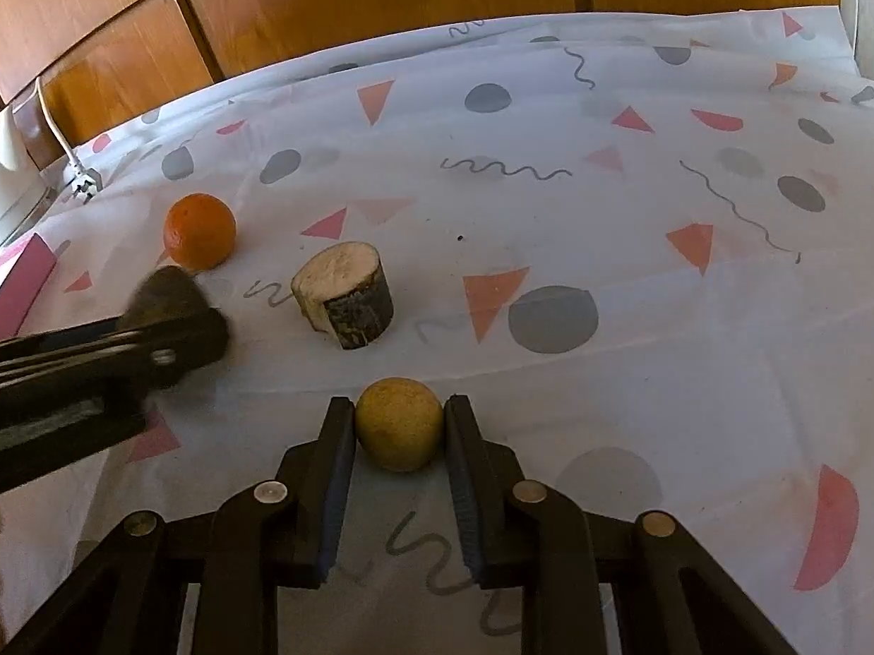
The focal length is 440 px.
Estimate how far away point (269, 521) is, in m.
0.069
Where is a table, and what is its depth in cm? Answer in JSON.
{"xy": [620, 225], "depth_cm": 15.8}
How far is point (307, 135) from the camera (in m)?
0.271
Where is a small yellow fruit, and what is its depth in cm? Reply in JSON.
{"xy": [399, 423], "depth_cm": 10.4}
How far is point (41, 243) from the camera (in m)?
0.243
